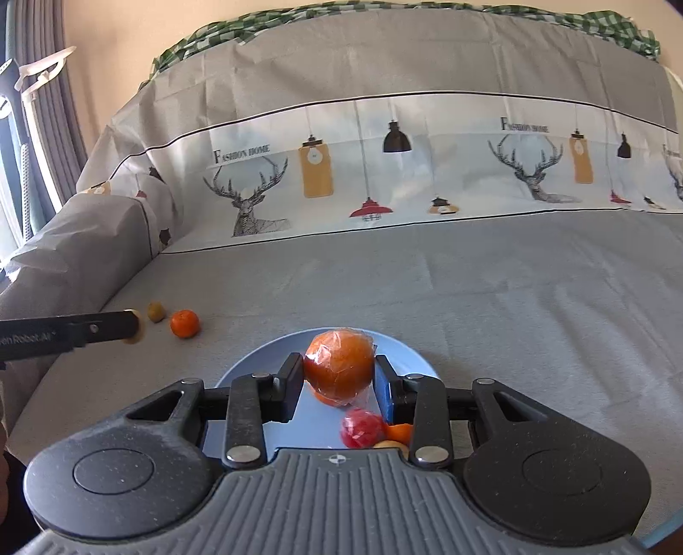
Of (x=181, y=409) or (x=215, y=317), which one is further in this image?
(x=215, y=317)

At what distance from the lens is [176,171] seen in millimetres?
621

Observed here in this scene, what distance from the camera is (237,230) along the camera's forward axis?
61.9cm

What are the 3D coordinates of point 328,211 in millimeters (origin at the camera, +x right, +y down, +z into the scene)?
(-19, -145, 612)

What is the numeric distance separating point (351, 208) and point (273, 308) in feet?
0.959

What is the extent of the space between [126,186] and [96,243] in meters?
0.212

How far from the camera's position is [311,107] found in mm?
570

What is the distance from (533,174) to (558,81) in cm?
25.2

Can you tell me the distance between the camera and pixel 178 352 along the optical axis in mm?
348

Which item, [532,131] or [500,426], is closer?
[500,426]

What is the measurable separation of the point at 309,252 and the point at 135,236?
326 mm

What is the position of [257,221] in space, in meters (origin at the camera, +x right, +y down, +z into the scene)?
(-0.164, -0.131, 0.623)

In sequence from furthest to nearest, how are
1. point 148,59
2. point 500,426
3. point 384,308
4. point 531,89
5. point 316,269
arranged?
point 148,59 > point 531,89 > point 316,269 > point 384,308 > point 500,426

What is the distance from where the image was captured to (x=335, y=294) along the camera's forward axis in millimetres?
403

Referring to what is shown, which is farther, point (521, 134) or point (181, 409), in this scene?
point (521, 134)

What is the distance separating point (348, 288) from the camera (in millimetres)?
411

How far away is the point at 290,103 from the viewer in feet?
1.873

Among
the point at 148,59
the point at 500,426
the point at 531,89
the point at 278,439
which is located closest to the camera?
the point at 500,426

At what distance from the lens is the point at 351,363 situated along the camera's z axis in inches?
4.93

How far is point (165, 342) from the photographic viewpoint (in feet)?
1.199

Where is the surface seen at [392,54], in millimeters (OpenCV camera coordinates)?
(110, -470, 518)

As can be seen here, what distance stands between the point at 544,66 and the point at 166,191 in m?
0.904

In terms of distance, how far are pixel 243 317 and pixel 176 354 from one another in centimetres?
9.9
